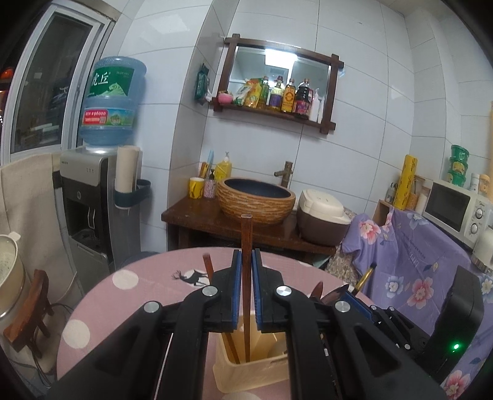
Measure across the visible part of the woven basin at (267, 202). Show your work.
Real span ~ 34.6 cm
Edge pixels: (217, 192), (291, 210)
Span in the image = sqrt((291 - 217)**2 + (210 - 192)**2) = 76 px
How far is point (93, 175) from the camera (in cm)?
50.2
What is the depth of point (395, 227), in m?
0.881
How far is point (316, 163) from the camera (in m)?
1.101
